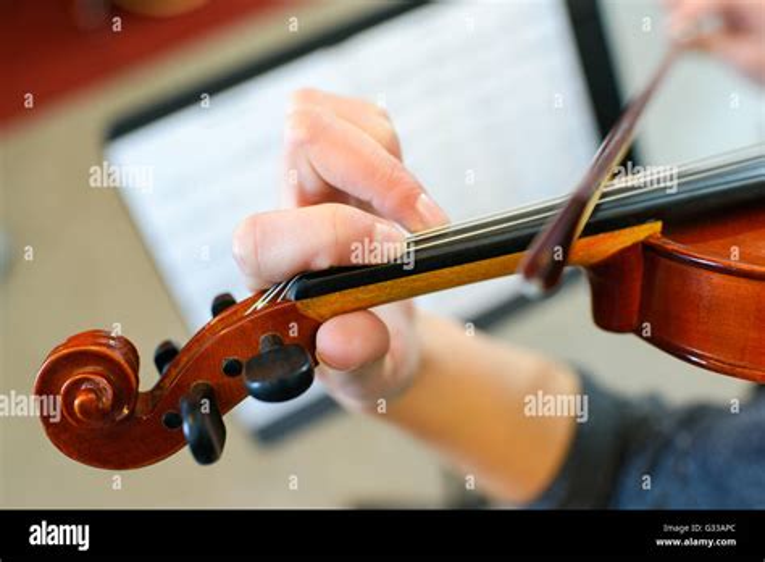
How long would the violin pegbox near x=179, y=388 be if I held it up to a ruler in inches? Answer in JSON.
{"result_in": 4.1}
Based on this photo, what's the distance between the black tuning peg near x=202, y=423 and the violin pegbox near x=179, y=388 in inches? Answer in JSON.
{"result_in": 1.7}
How wide should I open the fingers to get around the violin pegbox near x=179, y=388 in inches? Answer in JSON.
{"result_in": 1.8}
For this image, determine the depth of the black tuning peg near x=202, y=423. I need it in inches. Answer in JSON.
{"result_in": 20.0}
